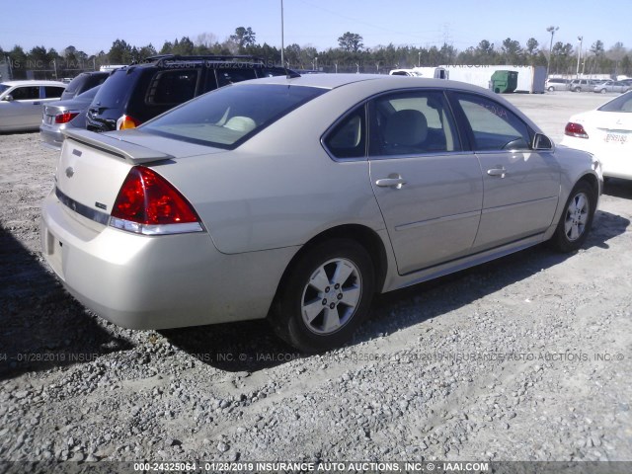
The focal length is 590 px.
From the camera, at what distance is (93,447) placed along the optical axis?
271cm

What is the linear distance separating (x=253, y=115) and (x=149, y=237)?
1.19m

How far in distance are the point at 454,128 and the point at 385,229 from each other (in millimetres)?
1122

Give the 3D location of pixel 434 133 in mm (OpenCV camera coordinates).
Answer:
(847, -741, 4207)

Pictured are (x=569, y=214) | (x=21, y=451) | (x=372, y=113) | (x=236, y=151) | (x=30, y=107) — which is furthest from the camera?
(x=30, y=107)

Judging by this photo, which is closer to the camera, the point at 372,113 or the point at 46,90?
the point at 372,113

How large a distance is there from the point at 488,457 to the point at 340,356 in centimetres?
116

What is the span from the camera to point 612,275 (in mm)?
5168

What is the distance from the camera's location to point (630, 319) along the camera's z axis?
4.25 metres

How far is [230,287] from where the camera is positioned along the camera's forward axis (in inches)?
122

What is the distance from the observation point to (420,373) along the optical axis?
11.4 ft

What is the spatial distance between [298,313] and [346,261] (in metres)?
0.44

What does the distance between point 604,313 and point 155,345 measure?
3230 mm

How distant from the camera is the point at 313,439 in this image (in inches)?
112

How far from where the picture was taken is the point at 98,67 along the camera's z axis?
1758 inches

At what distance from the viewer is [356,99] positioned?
12.3 ft

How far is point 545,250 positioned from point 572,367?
246 cm

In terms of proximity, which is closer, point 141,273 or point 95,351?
point 141,273

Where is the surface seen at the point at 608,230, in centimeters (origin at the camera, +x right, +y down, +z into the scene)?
(330, -7, 659)

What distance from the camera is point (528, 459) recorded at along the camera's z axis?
2736mm

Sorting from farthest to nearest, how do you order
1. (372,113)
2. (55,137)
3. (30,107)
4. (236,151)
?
1. (30,107)
2. (55,137)
3. (372,113)
4. (236,151)

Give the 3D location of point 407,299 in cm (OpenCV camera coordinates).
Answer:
(71, 49, 455)

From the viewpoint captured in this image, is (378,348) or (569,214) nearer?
(378,348)
